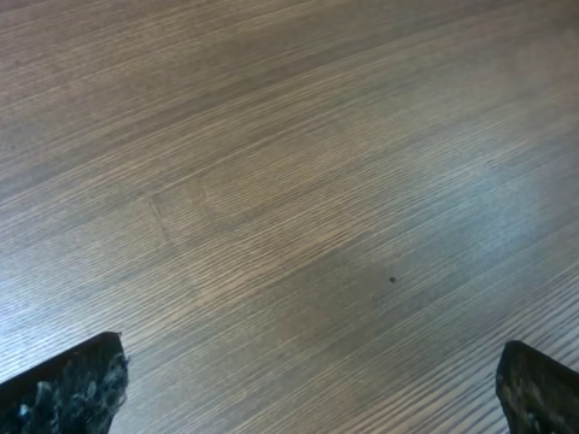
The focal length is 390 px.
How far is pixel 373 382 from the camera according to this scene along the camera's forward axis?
307mm

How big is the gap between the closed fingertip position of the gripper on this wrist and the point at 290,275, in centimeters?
22.0

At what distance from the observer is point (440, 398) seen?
312 millimetres

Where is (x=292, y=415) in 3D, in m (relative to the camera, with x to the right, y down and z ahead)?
(0.003, 0.149, 0.293)

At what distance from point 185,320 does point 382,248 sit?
0.552ft

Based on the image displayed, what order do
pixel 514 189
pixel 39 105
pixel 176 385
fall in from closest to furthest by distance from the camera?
1. pixel 176 385
2. pixel 39 105
3. pixel 514 189

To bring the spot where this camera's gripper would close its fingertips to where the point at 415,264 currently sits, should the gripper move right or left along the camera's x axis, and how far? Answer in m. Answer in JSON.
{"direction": "right", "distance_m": 0.103}

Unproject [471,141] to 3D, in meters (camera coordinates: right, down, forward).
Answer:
(0.175, -0.073, 0.364)

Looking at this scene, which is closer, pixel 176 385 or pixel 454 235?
pixel 176 385

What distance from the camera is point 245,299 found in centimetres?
30.6

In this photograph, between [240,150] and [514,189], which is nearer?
[240,150]

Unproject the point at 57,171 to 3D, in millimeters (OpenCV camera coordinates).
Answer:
(-174, -34, 305)

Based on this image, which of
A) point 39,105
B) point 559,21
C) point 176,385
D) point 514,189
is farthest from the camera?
point 559,21

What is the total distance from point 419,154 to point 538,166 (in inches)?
5.10

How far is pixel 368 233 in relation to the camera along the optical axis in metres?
0.331

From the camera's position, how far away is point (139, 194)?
31.0 centimetres

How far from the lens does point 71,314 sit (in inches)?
11.28

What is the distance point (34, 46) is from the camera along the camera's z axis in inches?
12.64

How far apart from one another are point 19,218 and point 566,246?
0.467 metres

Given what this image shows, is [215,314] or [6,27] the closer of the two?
[215,314]

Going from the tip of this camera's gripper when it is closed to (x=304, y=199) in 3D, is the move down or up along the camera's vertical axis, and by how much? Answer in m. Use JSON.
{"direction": "up", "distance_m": 0.049}

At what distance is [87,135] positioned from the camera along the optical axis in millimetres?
313

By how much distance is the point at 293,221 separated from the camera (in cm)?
32.3

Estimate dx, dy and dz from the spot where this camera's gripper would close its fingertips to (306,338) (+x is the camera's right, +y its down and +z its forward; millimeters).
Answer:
(8, 61, 211)

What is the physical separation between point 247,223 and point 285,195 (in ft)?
0.127

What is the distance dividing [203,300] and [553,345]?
310 mm

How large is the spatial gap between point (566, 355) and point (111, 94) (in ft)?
1.488
